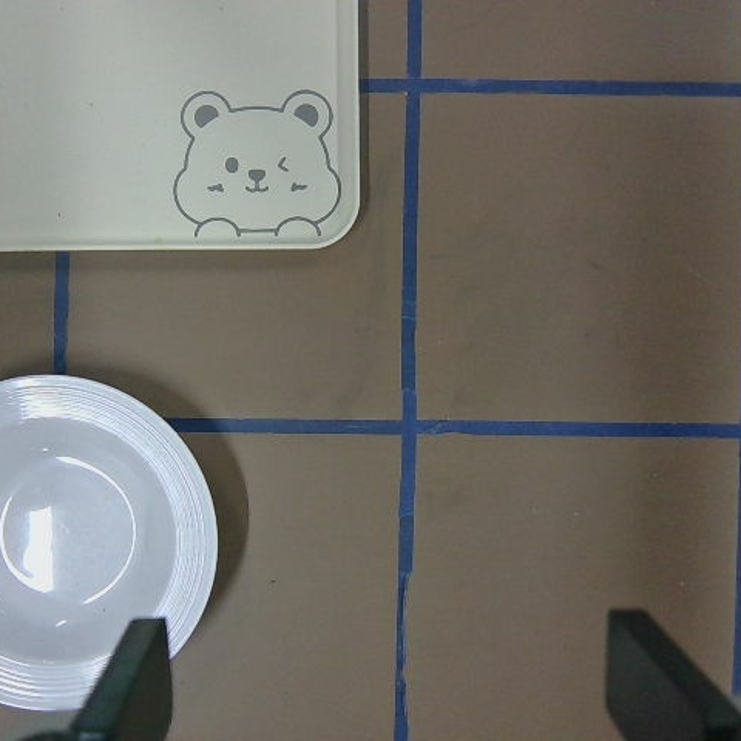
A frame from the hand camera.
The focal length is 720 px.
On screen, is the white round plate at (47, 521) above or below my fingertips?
above
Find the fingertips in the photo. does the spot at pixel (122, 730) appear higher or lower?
lower
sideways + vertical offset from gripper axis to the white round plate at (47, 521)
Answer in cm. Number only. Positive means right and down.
-21.0, 8.4
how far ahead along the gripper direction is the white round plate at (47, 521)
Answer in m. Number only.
0.330
